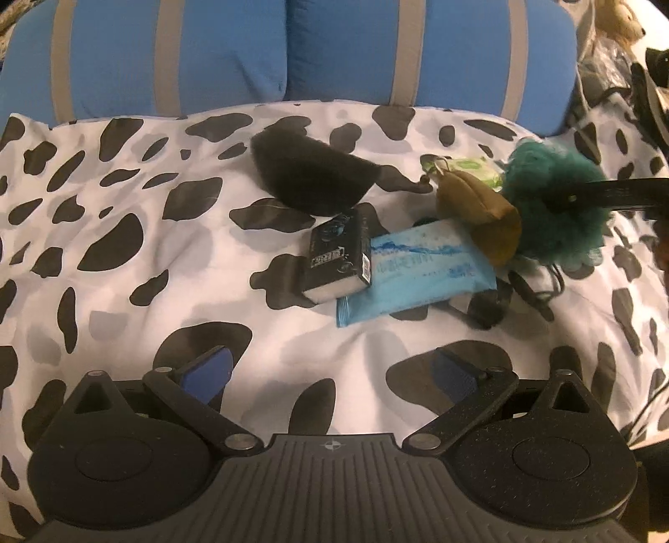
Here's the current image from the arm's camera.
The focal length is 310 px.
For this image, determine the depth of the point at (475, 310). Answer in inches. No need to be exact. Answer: 9
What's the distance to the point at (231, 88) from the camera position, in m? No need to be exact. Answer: 0.40
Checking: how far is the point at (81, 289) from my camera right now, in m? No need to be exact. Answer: 0.23
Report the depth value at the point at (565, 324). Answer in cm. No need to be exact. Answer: 24
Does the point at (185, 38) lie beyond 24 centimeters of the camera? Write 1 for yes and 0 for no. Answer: 1
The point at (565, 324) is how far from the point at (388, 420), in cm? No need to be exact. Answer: 21
